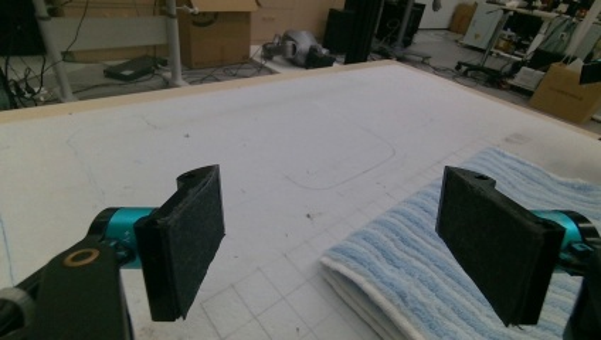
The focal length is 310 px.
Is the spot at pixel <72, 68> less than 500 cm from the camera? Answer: Yes
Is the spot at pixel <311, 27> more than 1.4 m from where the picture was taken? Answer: Yes
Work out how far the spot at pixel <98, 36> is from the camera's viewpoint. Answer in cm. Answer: Approx. 159.5 cm
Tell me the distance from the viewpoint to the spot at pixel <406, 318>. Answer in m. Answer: Approx. 0.172 m
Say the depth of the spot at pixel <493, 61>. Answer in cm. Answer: Approx. 341.9 cm
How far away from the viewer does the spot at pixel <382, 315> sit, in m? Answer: Approx. 0.176 m
